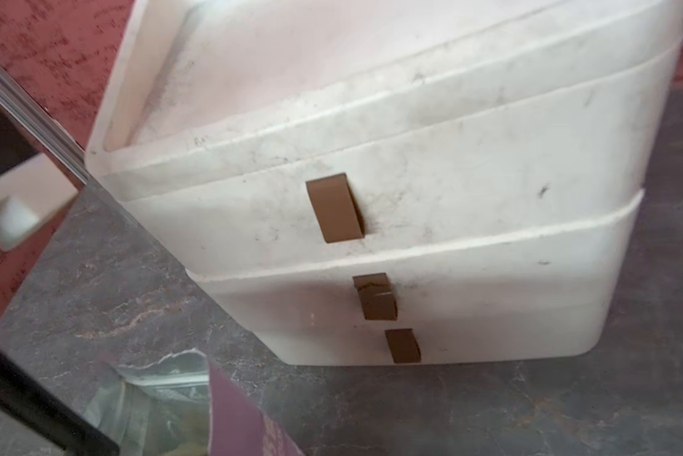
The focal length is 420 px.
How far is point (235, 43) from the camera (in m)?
0.255
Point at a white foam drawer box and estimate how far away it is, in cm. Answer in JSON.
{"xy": [409, 152], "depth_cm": 17.7}
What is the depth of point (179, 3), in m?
0.313
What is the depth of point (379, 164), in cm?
18.4
